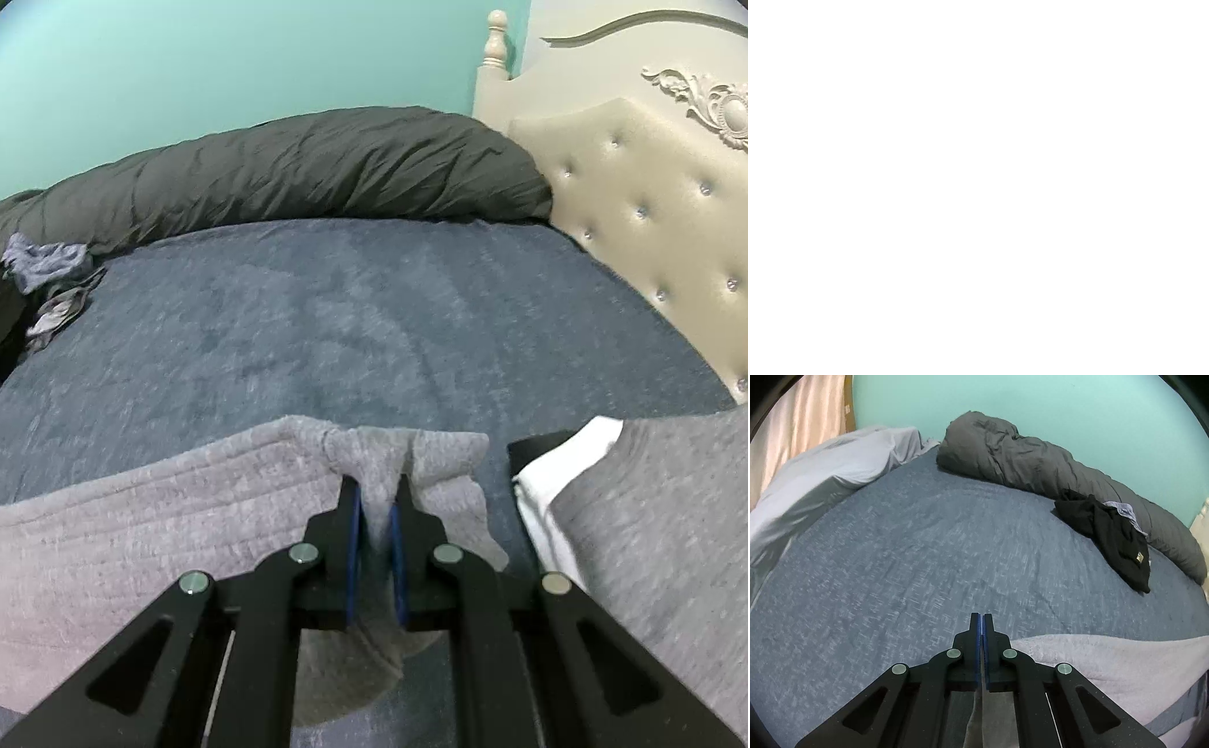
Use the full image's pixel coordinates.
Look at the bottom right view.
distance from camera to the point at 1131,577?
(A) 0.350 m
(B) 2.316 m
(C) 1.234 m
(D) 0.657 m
A
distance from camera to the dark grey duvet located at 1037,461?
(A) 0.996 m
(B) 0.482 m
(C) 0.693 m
B
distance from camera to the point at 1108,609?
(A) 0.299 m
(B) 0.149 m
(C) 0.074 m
A
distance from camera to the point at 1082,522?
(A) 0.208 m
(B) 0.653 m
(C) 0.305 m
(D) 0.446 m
D
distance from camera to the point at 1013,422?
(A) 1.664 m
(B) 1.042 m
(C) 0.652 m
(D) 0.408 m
C
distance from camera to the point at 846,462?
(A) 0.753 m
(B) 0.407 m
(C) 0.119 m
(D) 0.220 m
B
